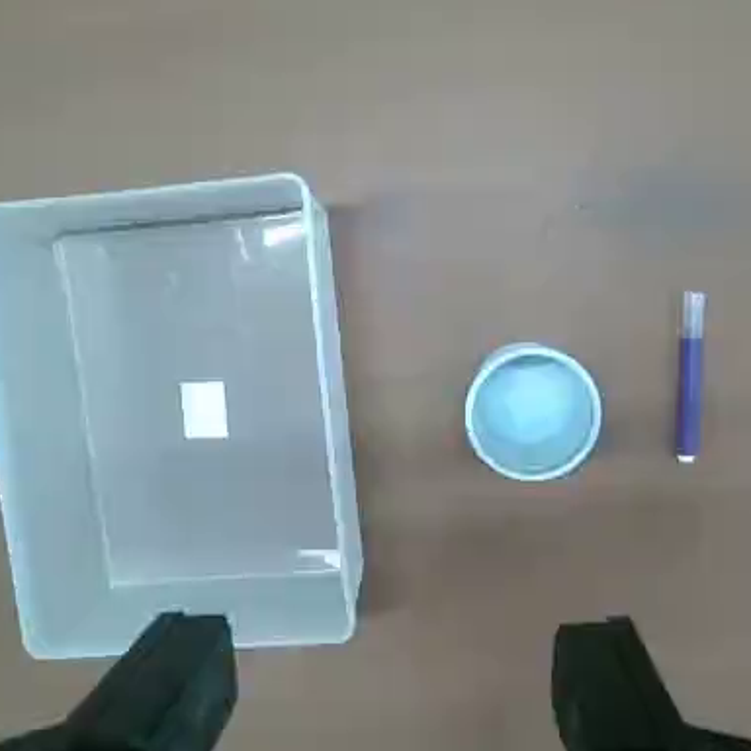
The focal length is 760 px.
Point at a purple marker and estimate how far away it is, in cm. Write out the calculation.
Position in the image: (691, 306)
Opposite edges: (687, 462), (692, 292)
Apparent size = sqrt((692 - 687)^2 + (462 - 292)^2) = 170 px
True size ≈ 13.3 cm
Depth = focal length * true size / apparent size = 760 * 13.3 / 170 = 59.5 cm
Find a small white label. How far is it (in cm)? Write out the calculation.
Position in the image: (204, 419)
Opposite edges: (202, 382), (206, 439)
Apparent size = sqrt((206 - 202)^2 + (439 - 382)^2) = 57 px
True size ≈ 4.6 cm
Depth = focal length * true size / apparent size = 760 * 4.6 / 57 = 61.3 cm
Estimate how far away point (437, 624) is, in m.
0.629
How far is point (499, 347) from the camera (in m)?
0.595
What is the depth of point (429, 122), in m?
0.574
